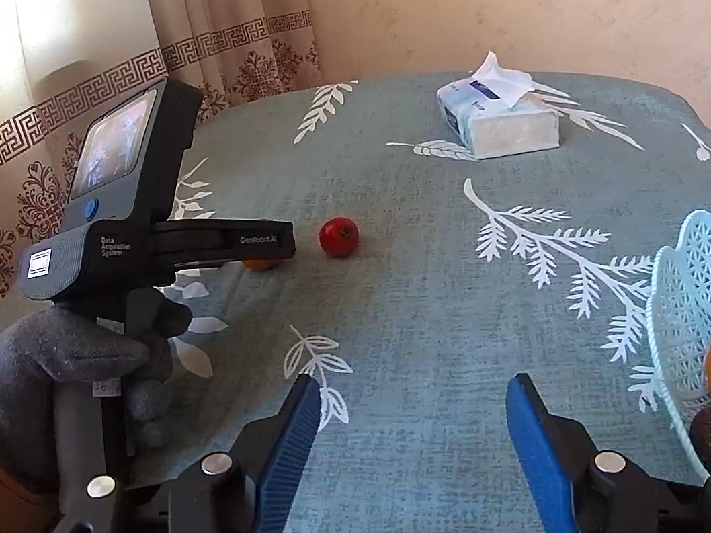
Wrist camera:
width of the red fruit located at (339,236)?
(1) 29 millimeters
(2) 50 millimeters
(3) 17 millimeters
1

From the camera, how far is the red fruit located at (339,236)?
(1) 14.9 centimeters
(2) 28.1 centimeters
2

